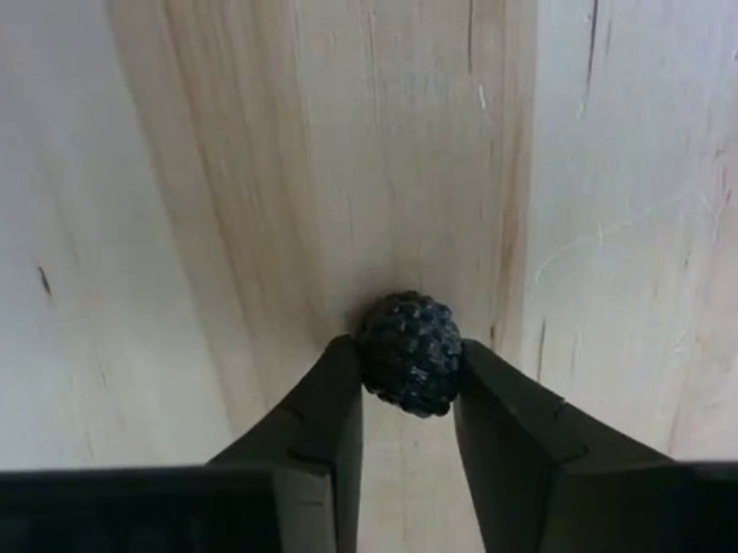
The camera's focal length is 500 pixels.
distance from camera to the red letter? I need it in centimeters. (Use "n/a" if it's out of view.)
n/a

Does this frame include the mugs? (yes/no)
no

Find a dark bumpy berry and give the pixel. (Use "n/a" if it's out of view.)
411,354

